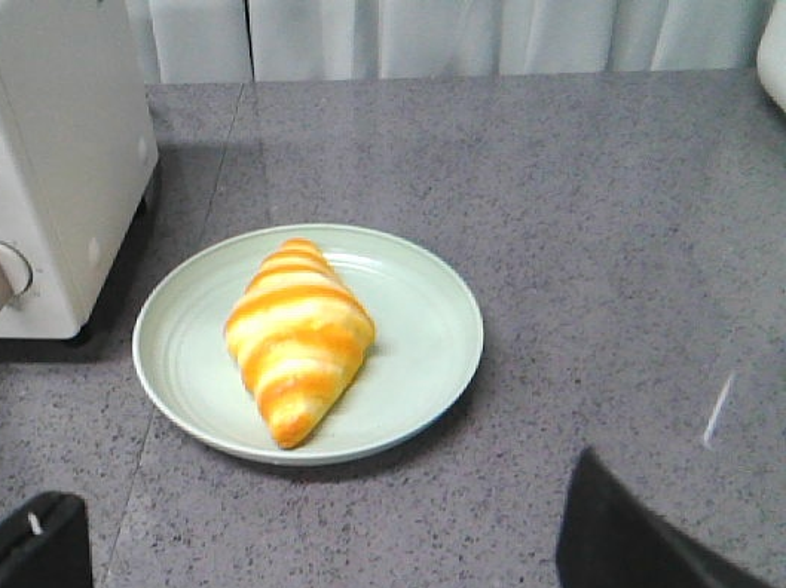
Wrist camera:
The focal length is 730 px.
Question: Check the distance from my fingertips to the plate at (424,355).
Answer: 31.2 cm

Question: Robot, how far forward along the gripper's pointing direction is the bread at (299,333) from your fingertips?
Answer: 26.2 cm

Question: Is the bread at (299,333) left or right of the gripper, and by how much?
Answer: 0.8 cm left

